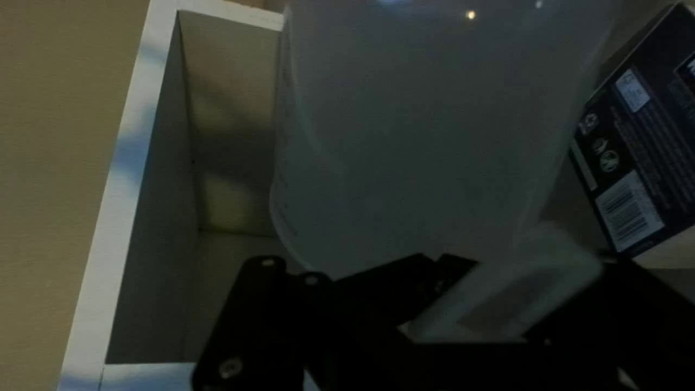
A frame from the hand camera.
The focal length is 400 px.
Q: Give the depth of point (112,246) relative to the camera.
A: 15.6 cm
Q: Who's farther from the camera here, point (558,266) or point (251,163)?
A: point (251,163)
Q: Which object lies further away from the lens, point (367,114) or point (198,200)?
A: point (198,200)
Q: How far from the camera would you say point (7,373) is?
A: 44.3 cm
